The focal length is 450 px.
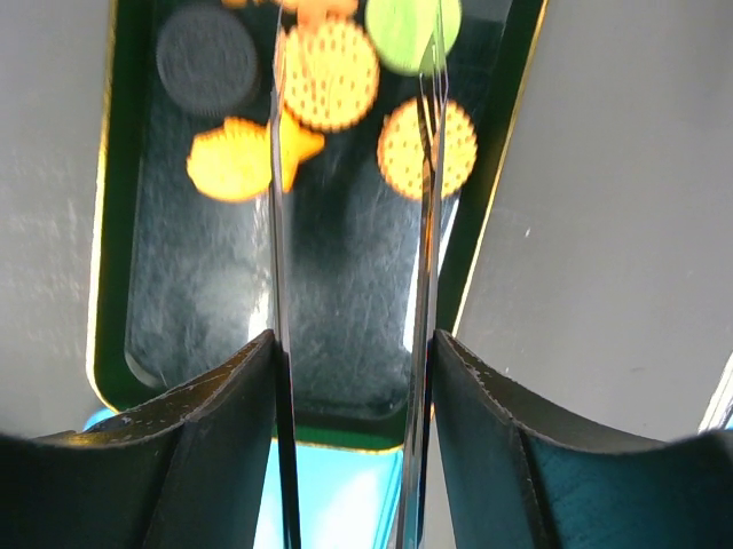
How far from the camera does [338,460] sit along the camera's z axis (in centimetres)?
27.6

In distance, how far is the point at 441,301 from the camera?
9.77 inches

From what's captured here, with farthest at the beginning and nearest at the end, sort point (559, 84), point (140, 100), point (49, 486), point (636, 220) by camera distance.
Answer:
1. point (636, 220)
2. point (559, 84)
3. point (140, 100)
4. point (49, 486)

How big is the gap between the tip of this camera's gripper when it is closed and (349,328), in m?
0.103

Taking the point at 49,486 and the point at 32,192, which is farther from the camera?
the point at 32,192

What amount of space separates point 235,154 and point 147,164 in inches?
1.97

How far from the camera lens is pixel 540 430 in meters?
0.072

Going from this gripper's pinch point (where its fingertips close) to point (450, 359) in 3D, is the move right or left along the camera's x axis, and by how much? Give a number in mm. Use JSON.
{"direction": "right", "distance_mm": 26}

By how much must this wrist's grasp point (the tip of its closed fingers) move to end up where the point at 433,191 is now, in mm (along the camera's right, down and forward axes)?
(37, -64, 75)

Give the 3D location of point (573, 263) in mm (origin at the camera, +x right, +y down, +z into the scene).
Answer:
(119, -8, 256)

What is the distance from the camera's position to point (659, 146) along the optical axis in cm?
24.2

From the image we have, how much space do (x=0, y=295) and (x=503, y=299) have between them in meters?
0.272

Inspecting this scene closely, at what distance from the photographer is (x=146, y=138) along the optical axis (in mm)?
215

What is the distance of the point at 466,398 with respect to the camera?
0.099 meters

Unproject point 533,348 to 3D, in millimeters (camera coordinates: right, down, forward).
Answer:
(100, 42, 269)

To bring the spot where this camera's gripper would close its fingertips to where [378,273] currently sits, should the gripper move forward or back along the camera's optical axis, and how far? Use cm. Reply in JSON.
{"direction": "forward", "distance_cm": 9.5}

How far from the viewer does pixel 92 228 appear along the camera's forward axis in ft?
0.745

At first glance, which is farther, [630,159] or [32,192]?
[630,159]

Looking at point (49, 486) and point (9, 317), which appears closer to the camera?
point (49, 486)

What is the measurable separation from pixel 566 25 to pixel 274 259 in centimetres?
18.9

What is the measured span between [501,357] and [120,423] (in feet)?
0.759

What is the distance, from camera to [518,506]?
0.067m

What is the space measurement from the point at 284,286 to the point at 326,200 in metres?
0.051

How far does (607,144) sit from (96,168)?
0.264 m

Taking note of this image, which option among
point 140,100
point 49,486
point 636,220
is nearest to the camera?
point 49,486

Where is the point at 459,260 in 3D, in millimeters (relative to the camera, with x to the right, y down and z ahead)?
(49, -10, 237)

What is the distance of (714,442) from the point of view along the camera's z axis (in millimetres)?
35
